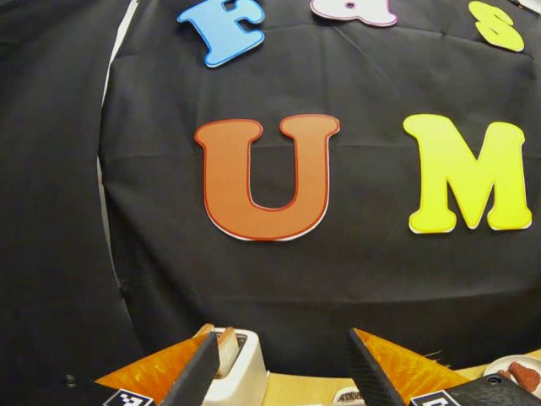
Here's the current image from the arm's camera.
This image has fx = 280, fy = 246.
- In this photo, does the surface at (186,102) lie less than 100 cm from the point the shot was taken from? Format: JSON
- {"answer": true}
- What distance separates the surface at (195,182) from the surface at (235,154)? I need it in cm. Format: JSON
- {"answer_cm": 12.3}
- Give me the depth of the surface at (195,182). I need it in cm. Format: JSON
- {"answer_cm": 62.9}
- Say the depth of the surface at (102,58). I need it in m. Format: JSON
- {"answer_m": 0.570}
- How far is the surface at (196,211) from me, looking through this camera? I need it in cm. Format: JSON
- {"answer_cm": 62.7}
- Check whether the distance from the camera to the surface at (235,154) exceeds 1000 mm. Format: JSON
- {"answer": false}
